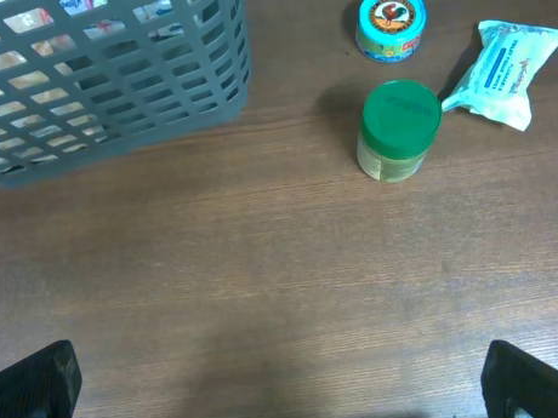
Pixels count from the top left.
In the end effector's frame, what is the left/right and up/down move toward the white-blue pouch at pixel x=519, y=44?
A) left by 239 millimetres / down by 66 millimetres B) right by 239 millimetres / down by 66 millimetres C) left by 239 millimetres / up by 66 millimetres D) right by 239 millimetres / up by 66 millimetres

D) right by 239 millimetres / up by 66 millimetres

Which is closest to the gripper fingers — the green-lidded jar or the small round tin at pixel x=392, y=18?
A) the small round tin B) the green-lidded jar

B) the green-lidded jar

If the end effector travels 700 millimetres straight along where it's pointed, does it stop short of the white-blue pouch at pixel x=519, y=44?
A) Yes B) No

B) No

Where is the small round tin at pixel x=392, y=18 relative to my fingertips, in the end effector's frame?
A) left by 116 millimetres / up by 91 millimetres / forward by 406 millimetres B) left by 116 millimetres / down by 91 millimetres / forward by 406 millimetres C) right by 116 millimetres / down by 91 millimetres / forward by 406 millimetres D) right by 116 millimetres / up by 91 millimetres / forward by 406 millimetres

D) right by 116 millimetres / up by 91 millimetres / forward by 406 millimetres

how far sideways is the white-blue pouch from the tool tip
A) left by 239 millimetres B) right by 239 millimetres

B) right by 239 millimetres

